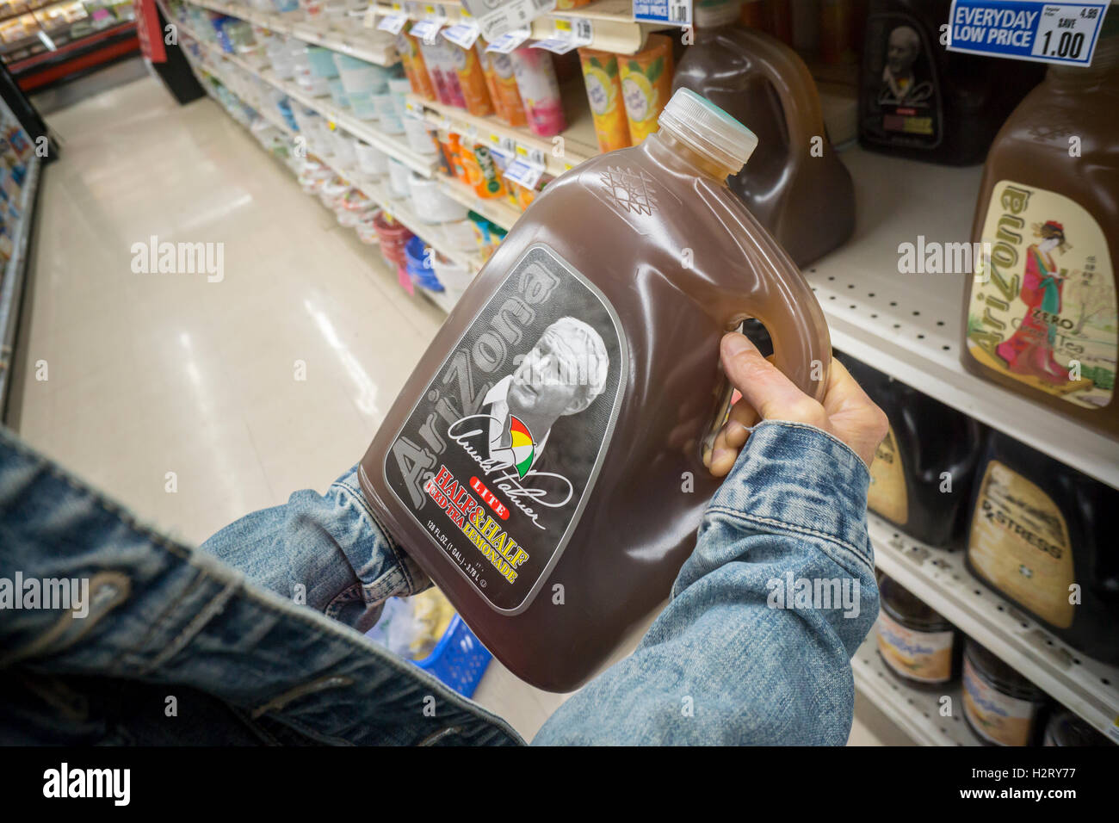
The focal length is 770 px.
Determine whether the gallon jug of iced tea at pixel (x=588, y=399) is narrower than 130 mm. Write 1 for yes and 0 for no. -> 0
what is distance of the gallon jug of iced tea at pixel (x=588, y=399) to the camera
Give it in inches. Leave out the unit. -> 15.2
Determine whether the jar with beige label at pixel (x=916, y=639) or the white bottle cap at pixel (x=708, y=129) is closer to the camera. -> white bottle cap
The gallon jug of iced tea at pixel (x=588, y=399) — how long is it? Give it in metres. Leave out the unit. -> 0.297
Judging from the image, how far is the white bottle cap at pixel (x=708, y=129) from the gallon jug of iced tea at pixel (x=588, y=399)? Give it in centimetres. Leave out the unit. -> 14.5
